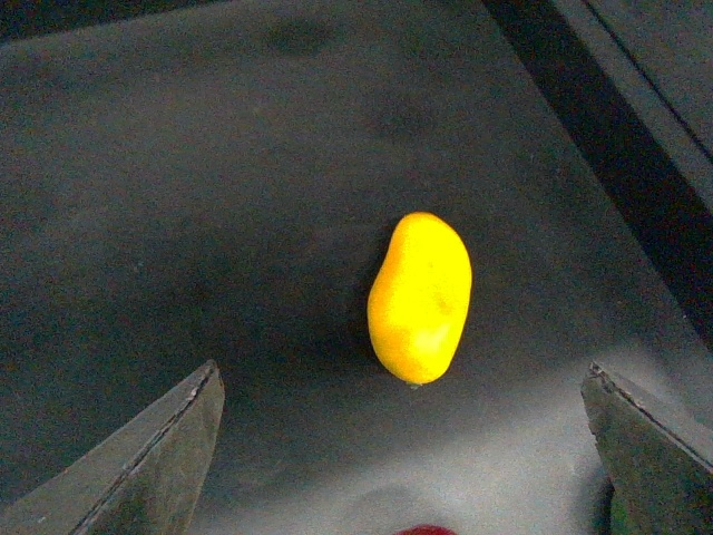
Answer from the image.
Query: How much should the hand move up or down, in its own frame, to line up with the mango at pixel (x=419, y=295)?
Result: 76 mm down
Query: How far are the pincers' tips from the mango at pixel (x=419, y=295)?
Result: ~170 mm
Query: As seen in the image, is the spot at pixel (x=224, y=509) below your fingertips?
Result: yes
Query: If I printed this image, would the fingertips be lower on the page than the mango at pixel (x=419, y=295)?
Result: yes
